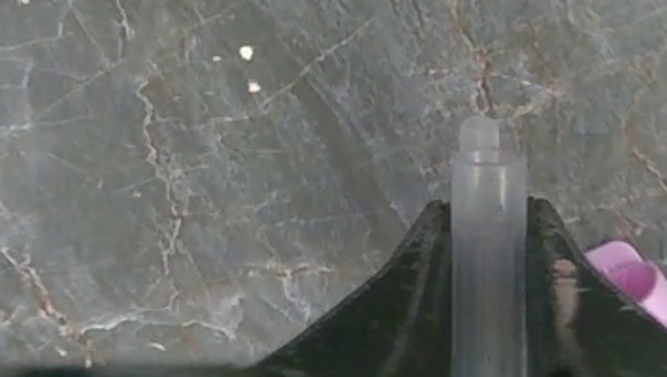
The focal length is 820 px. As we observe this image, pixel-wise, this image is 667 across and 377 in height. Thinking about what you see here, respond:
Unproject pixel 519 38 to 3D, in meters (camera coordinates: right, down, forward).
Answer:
(0.034, -0.027, 0.144)

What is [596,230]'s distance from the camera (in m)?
0.161

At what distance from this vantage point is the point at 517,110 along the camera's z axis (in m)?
0.152

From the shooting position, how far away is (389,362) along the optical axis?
79 millimetres

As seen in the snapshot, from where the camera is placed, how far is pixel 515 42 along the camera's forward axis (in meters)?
0.144

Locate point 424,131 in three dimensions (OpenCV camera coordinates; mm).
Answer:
(18, -11, 160)

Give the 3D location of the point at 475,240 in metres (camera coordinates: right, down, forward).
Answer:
(0.024, 0.009, 0.135)

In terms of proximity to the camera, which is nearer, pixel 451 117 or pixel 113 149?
pixel 451 117

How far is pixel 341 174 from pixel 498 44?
0.145 ft

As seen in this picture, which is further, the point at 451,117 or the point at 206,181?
the point at 206,181

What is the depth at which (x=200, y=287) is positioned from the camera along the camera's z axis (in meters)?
0.198

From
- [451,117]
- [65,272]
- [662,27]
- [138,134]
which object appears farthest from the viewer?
[65,272]

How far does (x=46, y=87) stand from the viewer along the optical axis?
17.9 cm

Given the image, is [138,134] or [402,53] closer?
[402,53]

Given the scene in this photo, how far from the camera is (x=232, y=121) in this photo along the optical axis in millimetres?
171

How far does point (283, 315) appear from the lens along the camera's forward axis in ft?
0.645

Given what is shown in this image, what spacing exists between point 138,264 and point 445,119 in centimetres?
8.3

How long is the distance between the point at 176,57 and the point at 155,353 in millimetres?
82

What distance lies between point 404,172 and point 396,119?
1.2cm

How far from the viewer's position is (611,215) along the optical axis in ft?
0.519

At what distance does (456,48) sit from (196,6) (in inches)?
1.96

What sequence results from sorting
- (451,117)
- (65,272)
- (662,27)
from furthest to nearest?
(65,272)
(451,117)
(662,27)

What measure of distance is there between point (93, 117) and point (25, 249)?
1.71 inches
